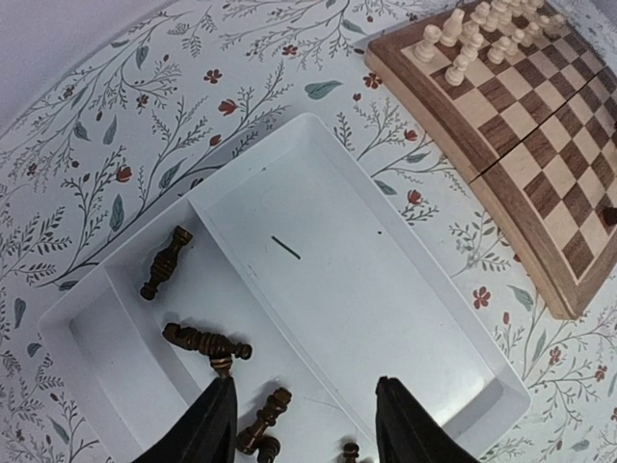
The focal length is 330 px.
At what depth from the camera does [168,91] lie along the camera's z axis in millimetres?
266

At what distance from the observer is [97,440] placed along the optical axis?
0.199m

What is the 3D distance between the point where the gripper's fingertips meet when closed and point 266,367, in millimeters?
130

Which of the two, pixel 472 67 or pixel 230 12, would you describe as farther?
pixel 230 12

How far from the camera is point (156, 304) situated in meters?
0.222

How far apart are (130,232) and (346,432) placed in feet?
0.731

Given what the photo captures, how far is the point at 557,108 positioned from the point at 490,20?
105 mm

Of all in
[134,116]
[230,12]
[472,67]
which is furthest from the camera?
[230,12]

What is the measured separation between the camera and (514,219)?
21.0cm

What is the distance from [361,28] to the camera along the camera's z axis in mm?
279

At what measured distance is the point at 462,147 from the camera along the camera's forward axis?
0.730 ft

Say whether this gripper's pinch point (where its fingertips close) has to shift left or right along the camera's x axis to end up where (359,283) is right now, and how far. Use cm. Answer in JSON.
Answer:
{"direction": "right", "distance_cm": 3.7}

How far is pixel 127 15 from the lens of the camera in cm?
29.8

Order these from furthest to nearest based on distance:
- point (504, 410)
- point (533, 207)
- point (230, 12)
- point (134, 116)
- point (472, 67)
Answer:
point (230, 12)
point (134, 116)
point (472, 67)
point (533, 207)
point (504, 410)

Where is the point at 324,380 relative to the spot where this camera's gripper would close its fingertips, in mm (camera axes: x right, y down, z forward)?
(12, 53, 115)

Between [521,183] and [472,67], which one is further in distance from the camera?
[472,67]

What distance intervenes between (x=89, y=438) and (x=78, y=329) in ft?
0.324

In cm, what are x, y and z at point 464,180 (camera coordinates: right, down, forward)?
(12.7, -3.7, 24.2)

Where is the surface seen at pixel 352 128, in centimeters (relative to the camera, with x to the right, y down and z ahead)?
(3.7, -7.8, 25.3)

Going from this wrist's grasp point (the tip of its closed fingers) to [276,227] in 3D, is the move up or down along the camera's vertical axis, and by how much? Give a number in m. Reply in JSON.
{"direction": "up", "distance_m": 0.052}

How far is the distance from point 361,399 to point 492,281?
0.436ft

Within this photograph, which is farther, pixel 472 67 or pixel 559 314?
pixel 472 67

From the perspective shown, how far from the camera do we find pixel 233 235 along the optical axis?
0.233m

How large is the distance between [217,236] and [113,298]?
4.13 inches

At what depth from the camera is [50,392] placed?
0.681 ft

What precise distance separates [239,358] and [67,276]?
16.8cm

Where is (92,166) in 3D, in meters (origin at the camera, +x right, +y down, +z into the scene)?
(-0.193, -0.055, 0.252)
